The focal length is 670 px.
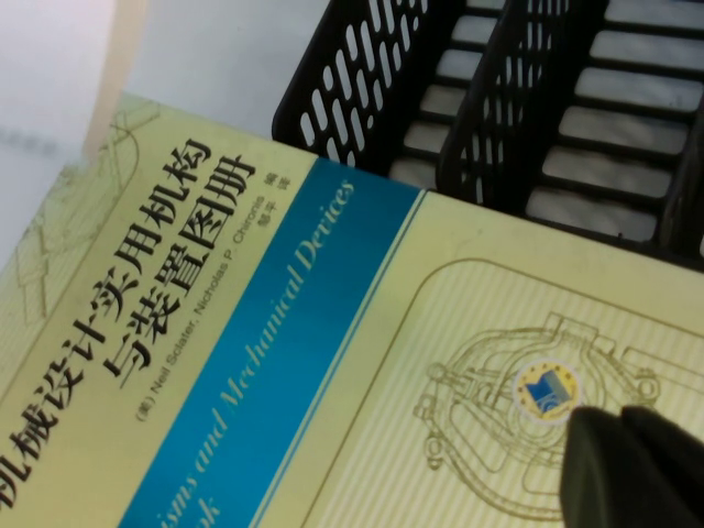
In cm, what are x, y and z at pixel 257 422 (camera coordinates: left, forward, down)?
(2.9, 20.9, 4.5)

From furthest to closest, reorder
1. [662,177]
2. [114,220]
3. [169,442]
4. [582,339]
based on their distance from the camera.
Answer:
[662,177]
[114,220]
[169,442]
[582,339]

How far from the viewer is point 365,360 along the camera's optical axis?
203mm

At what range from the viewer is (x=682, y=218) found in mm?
224

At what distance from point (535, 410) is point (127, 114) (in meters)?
0.202

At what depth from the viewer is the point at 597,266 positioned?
0.614 ft

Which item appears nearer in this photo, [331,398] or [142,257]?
[331,398]

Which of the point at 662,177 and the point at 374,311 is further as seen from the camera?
the point at 662,177

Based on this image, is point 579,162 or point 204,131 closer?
point 204,131

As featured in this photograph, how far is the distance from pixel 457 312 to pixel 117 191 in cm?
14.8

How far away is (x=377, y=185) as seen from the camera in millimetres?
224

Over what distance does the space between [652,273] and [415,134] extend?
0.202 meters

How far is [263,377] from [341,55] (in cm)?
16.8

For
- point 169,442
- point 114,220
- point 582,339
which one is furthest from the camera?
point 114,220

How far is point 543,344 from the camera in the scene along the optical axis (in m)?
0.185

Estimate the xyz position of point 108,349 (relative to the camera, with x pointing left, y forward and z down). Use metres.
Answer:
(0.087, 0.240, 0.025)

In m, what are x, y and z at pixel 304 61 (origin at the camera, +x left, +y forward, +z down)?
(0.019, 0.277, -0.090)

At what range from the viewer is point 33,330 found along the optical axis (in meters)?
0.257

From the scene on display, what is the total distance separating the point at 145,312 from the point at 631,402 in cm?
16.1

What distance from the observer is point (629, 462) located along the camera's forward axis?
0.093 meters

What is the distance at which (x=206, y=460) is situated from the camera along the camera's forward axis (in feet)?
0.692

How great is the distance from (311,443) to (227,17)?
35.1cm

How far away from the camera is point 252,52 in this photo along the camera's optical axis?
439 mm
